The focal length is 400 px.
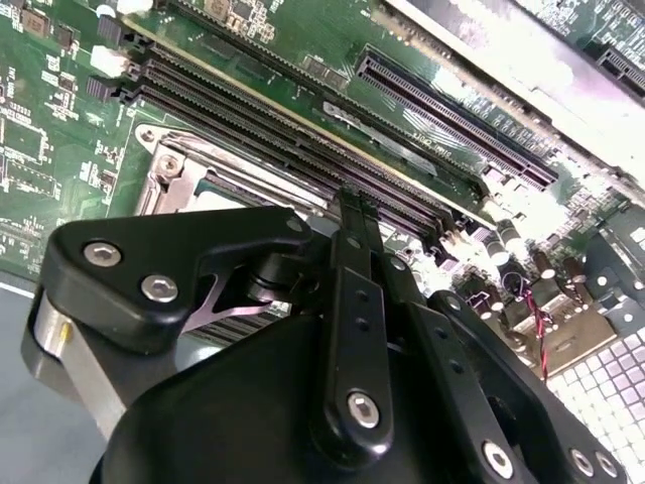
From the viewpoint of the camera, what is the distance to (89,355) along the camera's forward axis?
0.223 feet

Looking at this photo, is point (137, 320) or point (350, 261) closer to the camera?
point (137, 320)

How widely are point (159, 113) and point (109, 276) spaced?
0.342 feet

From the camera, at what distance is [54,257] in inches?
2.70

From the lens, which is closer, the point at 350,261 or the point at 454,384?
the point at 454,384

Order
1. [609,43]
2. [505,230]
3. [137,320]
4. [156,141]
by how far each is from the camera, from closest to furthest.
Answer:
1. [137,320]
2. [609,43]
3. [156,141]
4. [505,230]

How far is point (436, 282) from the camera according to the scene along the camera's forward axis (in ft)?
0.670

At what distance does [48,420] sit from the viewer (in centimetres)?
22.4

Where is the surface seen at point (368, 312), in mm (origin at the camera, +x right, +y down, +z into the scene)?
(10, 16, 86)

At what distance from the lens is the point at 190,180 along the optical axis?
0.535 ft

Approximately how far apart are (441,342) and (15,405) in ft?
0.772

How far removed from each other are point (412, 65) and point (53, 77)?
0.131 metres

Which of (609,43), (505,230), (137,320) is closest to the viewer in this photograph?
(137,320)

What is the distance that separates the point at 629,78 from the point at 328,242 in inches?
4.42

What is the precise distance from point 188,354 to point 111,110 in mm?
143

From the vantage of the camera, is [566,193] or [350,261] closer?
[350,261]

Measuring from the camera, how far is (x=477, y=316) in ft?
0.378

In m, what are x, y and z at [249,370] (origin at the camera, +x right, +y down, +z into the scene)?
(-0.012, 0.022, 0.068)

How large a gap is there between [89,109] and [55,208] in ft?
0.190

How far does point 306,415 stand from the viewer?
0.065 m

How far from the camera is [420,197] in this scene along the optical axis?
17.4 cm

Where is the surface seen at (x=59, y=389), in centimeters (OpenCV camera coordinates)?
(-5.3, 3.1, 8.1)

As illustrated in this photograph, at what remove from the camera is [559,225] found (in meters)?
0.179
